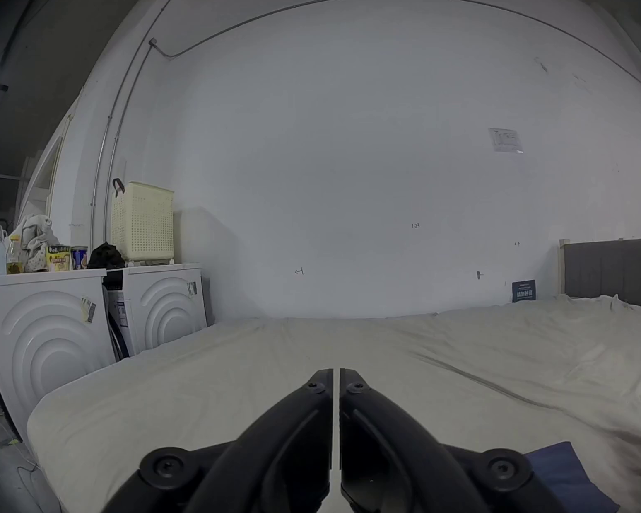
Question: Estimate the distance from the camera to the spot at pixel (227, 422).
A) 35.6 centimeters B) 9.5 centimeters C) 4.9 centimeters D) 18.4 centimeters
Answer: A

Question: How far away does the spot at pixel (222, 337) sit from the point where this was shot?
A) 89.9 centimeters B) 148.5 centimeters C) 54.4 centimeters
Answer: A

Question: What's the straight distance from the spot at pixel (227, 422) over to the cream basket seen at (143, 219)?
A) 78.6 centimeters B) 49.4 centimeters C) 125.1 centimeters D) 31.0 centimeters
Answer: C

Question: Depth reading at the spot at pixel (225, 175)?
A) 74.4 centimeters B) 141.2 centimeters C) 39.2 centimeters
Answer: B

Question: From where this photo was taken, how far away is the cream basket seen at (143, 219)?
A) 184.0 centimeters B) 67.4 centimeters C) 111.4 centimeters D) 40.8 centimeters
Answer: C

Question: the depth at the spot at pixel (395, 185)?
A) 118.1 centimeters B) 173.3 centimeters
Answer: A

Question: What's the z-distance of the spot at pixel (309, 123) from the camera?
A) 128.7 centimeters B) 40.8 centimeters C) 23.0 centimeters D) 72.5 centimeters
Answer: A

